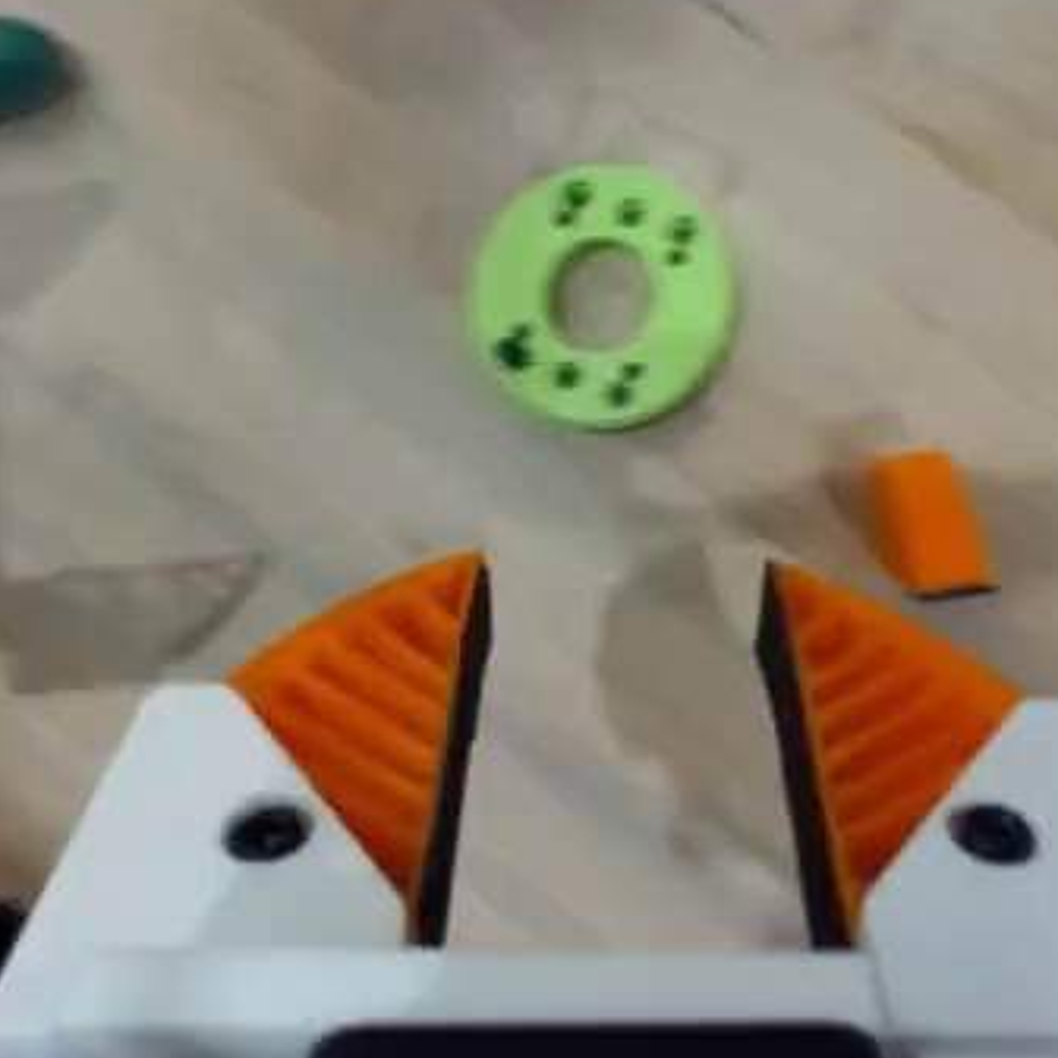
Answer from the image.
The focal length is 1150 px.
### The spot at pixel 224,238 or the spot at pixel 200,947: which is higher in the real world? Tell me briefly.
The spot at pixel 200,947 is higher.

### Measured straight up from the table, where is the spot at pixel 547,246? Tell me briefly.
Its height is 0.022 m.

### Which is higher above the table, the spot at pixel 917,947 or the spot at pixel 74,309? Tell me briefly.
The spot at pixel 917,947 is higher.

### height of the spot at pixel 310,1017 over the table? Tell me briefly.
Its height is 0.339 m.

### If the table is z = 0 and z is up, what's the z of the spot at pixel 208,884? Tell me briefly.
It's 0.329 m up.

